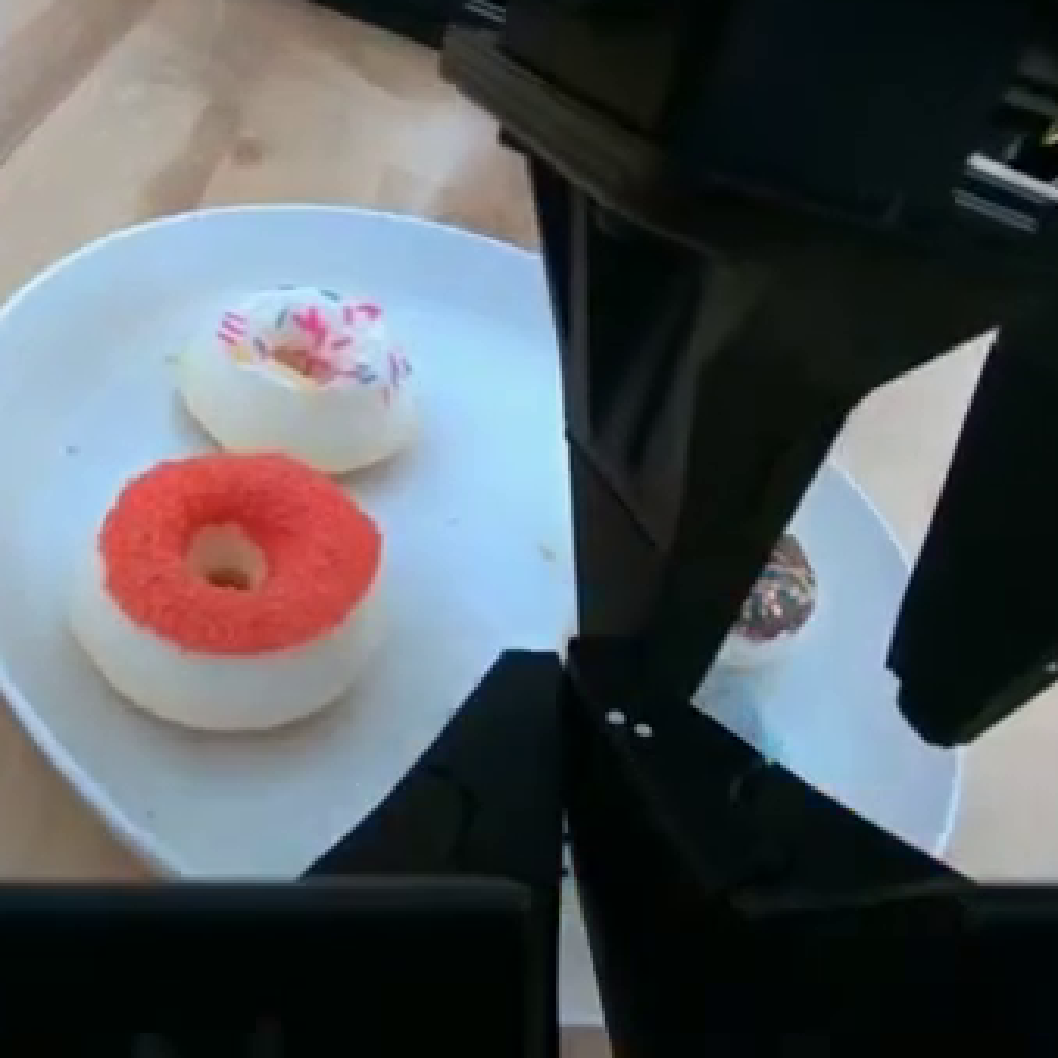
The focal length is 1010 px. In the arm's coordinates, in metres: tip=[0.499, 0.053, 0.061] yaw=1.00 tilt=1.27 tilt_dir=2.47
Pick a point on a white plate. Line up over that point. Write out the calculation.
White plate: at (229, 806)
Where the gripper would land: (559, 671)
Error right in the picture ~ -0.029 m
Error up in the picture ~ 0.008 m, after correcting for the viewing angle (in raw pixels, the point is below the landing spot)
Picture right, in the arm's axes = (cos(yaw), sin(yaw)) = (cos(1.00), sin(1.00)) = (0.540, 0.841)
Picture up, in the arm's axes = (-sin(yaw), cos(yaw)) = (-0.841, 0.540)
Move = error right * picture right + error up * picture up = -0.029 * (0.540, 0.841) + 0.008 * (-0.841, 0.540) = (-0.022, -0.020) m
New position = tip + move = (0.499, 0.053) + (-0.022, -0.020) = (0.477, 0.033) m
Distance to move = sqrt((-0.022)**2 + (-0.020)**2) = 0.030 m
Already lined up (within 0.02 m)? 0.030 >= 0.02, so no
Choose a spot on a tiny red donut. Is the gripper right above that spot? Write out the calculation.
Tiny red donut: at (257, 494)
Where the gripper would land: (559, 671)
Error right in the picture ~ -0.036 m
Error up in the picture ~ 0.059 m
Picture right, in the arm's axes = (cos(yaw), sin(yaw)) = (cos(1.00), sin(1.00)) = (0.540, 0.841)
Picture up, in the arm's axes = (-sin(yaw), cos(yaw)) = (-0.841, 0.540)
Move = error right * picture right + error up * picture up = -0.036 * (0.540, 0.841) + 0.059 * (-0.841, 0.540) = (-0.069, 0.002) m
New position = tip + move = (0.499, 0.053) + (-0.069, 0.002) = (0.430, 0.055) m
Distance to move = sqrt((-0.069)**2 + 0.002**2) = 0.069 m
Lined up (within 0.02 m)? 0.069 >= 0.02, so no
